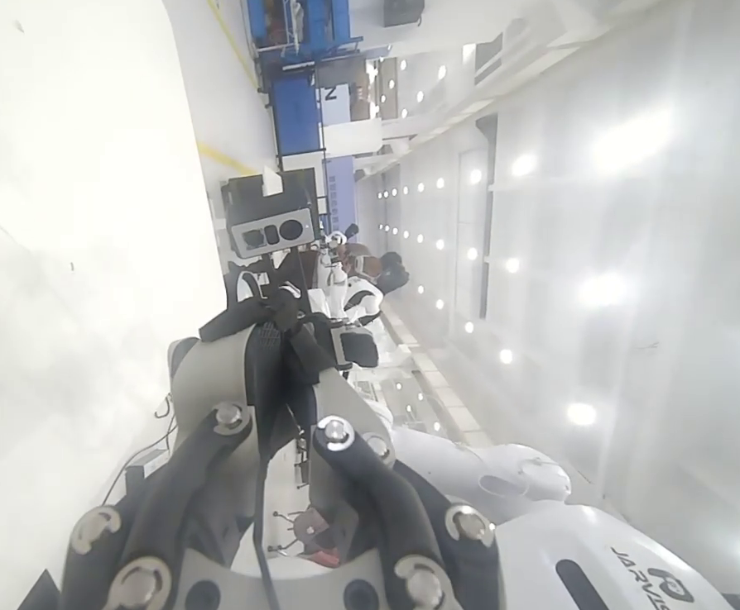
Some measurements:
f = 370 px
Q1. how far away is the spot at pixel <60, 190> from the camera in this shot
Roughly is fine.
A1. 31 cm

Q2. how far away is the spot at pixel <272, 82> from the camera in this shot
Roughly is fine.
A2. 571 cm

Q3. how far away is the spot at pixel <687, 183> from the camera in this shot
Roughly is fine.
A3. 420 cm

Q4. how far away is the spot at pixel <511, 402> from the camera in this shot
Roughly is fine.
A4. 606 cm

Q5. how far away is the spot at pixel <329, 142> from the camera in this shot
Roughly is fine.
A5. 627 cm

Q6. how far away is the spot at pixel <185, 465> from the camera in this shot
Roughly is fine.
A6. 7 cm

